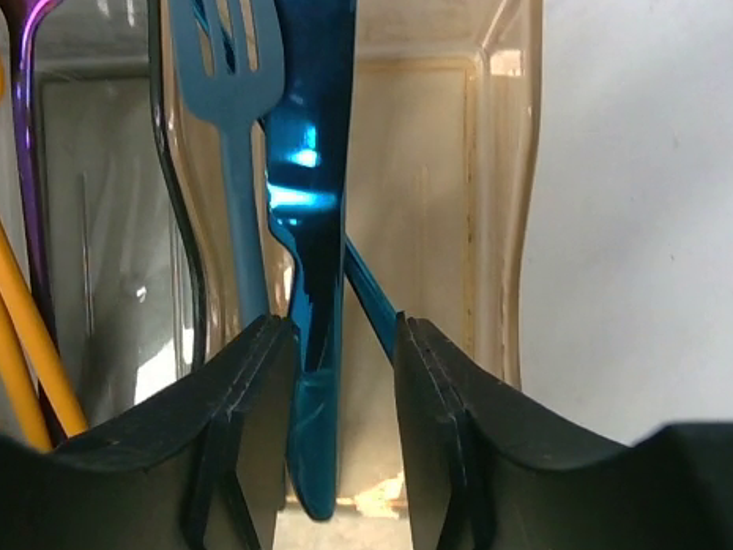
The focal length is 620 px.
How far is pixel (x=560, y=96) from where the picture was taken? -> About 18.9 centimetres
Work out how far pixel (x=672, y=374) is from the camera's viewpoint. -> About 19.6 centimetres
Is pixel (x=691, y=216) more in the foreground than pixel (x=699, y=451)? -> Nope
Need depth of pixel (x=44, y=172) from the camera. -> About 20.4 centimetres
Depth reading at pixel (x=450, y=295)? -> About 19.6 centimetres
How far into the scene is pixel (x=114, y=136), counting from the camera? -> About 20.1 centimetres
